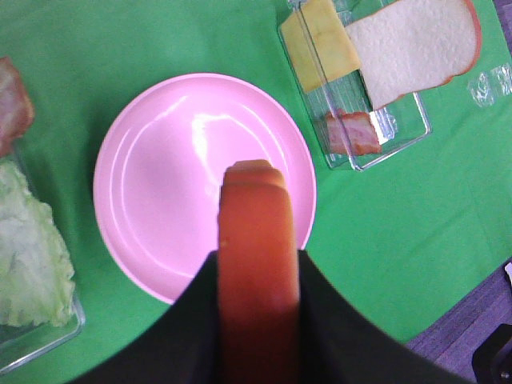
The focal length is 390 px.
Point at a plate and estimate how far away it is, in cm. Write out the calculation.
Position in the image: (170, 147)
Opposite edges: (97, 221), (301, 135)
Size in pixels = sqrt((301 - 97)^2 + (221 - 135)^2) = 221 px
Real size: about 20.6 cm
Distance from the camera = focal length * real size / size in pixels = 390 * 20.6 / 221 = 36.4 cm
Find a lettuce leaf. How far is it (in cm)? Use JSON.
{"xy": [36, 268], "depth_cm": 28.0}
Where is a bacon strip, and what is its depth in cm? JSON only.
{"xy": [17, 108], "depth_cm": 23.6}
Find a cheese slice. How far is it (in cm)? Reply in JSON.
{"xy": [334, 48], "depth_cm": 38.4}
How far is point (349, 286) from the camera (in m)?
0.446
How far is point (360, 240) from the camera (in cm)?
46.3
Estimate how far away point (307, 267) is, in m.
0.103
